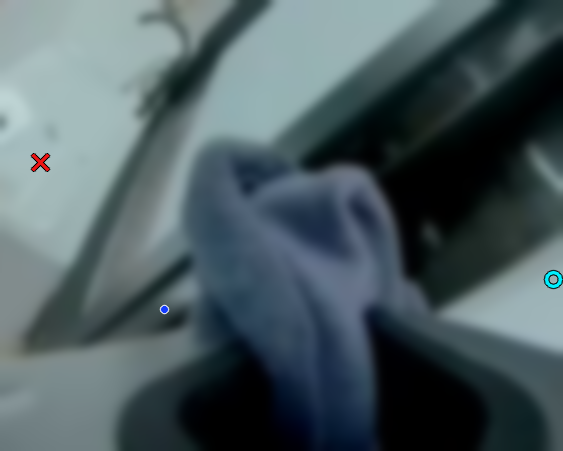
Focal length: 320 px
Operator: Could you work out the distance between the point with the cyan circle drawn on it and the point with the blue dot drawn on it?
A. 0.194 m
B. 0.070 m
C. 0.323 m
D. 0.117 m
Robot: C. 0.323 m
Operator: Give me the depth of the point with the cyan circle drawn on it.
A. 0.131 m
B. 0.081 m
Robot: A. 0.131 m
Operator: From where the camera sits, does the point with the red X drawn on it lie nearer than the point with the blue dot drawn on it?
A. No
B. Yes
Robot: A. No
